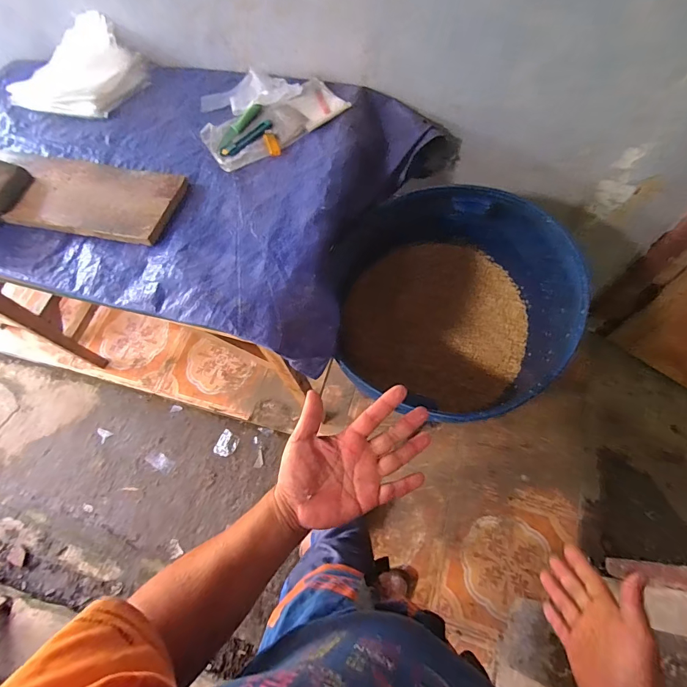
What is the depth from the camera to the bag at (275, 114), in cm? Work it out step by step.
Edge pixels: (208, 149), (323, 82)
Physical span across the view ≈ 31.6 cm
Apparent span = √((323 - 208)² + (149 - 82)²) = 133 px
Focal length ≈ 390 px
Depth = focal length × physical span / apparent span = 390 × 31.6 / 133 = 92.7 cm
